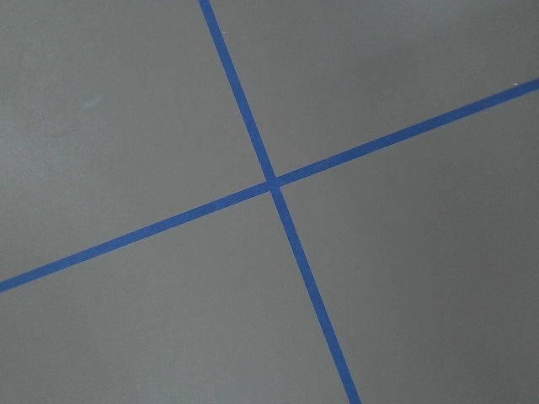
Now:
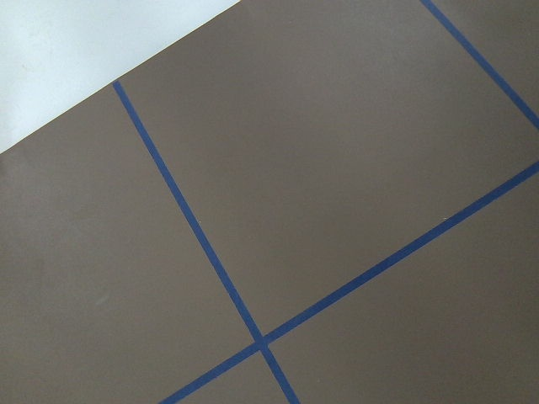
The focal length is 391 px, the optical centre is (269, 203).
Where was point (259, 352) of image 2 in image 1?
[269, 192]
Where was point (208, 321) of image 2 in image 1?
[216, 150]
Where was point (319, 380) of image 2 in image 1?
[330, 233]
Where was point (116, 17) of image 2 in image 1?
out of view
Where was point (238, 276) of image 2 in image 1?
[260, 105]
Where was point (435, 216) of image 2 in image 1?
[505, 79]
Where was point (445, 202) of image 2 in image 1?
[520, 65]
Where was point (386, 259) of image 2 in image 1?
[437, 118]
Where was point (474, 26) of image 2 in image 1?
out of view
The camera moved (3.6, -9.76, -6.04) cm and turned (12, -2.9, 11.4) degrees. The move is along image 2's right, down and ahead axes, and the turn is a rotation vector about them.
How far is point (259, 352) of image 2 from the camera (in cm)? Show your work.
In image 1: (269, 192)
Lens distortion: small
With the camera's turn undone = (269, 192) rotated by (-12, 2.9, -11.4) degrees = (295, 272)
Disparity in y = 272 - 352 = -80 px
Pixels from centre = 272 - 203 = 69 px
Depth = (focal length * move down - pixels from centre * move ahead) / disparity = (391 * (-9.76) - 69 * (-6.04)) / (-80) = (-3816.16 - (-416.76)) / (-80) = -3399.4 / (-80) = 42.5 cm
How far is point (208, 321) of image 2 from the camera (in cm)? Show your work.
In image 1: (216, 150)
Lens distortion: small
With the camera's turn undone = (216, 150) rotated by (-12, 2.9, -11.4) degrees = (235, 241)
Disparity in y = 241 - 321 = -80 px
Pixels from centre = 241 - 203 = 38 px
Depth = (focal length * move down - pixels from centre * move ahead) / disparity = (391 * (-9.76) - 38 * (-6.04)) / (-80) = (-3816.16 - (-229.52)) / (-80) = -3586.64 / (-80) = 44.8 cm
